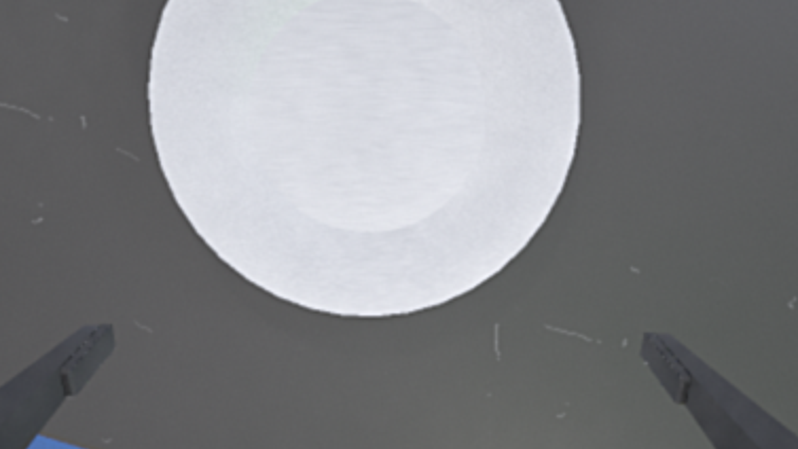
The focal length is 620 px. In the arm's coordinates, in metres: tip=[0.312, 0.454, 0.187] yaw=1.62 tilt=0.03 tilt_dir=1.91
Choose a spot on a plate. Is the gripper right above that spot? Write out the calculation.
Plate: pixel (365, 94)
Going straight down, the gripper lands at: (373, 129)
Error right in the image: about -0.005 m
Error up in the image: about 0.019 m
Image right, in the arm's axes = (cos(yaw), sin(yaw)) = (cos(1.62), sin(1.62)) = (-0.049, 0.999)
Image up, in the arm's axes = (-sin(yaw), cos(yaw)) = (-0.999, -0.049)
Move = error right * image right + error up * image up = -0.005 * (-0.049, 0.999) + 0.019 * (-0.999, -0.049) = (-0.019, -0.006) m
Goal = tip + move = (0.312, 0.454) + (-0.019, -0.006) = (0.293, 0.448) m
Length of the move = sqrt((-0.019)^2 + (-0.006)^2) = 0.01992 m
Lined up (within 0.02 m)? 0.01992 < 0.02, so yes
